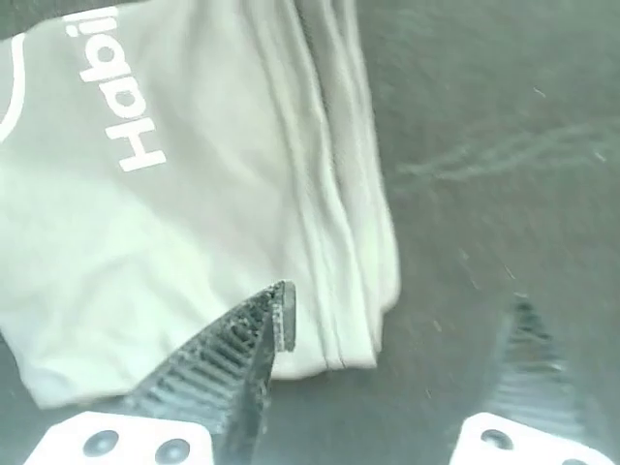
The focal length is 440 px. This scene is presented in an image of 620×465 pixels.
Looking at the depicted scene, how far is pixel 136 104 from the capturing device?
18.1 centimetres

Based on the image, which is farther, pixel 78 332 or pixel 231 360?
pixel 78 332

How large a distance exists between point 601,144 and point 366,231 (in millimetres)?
107

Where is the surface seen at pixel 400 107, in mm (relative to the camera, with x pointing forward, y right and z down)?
(187, 34, -54)

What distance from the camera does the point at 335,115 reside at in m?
0.183

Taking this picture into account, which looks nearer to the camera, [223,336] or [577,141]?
[223,336]

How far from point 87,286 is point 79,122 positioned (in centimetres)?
7.0

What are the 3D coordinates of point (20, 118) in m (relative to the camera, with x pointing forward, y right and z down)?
(0.179, -0.123, -0.047)

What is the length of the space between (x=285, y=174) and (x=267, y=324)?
0.281 ft

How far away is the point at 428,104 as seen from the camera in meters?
0.186

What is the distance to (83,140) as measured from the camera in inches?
7.22

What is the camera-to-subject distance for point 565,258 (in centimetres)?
19.8

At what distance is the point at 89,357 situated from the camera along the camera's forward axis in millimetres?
193

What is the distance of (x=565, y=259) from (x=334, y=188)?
0.110m

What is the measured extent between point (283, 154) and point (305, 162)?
0.42 inches

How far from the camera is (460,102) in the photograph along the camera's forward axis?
18.6 centimetres

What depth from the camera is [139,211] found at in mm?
190

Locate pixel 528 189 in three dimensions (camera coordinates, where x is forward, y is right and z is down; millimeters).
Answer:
(192, 91, -19)

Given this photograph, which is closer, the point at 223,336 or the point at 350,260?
the point at 223,336

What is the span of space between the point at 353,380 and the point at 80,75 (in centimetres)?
18.0

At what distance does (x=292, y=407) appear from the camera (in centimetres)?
21.7
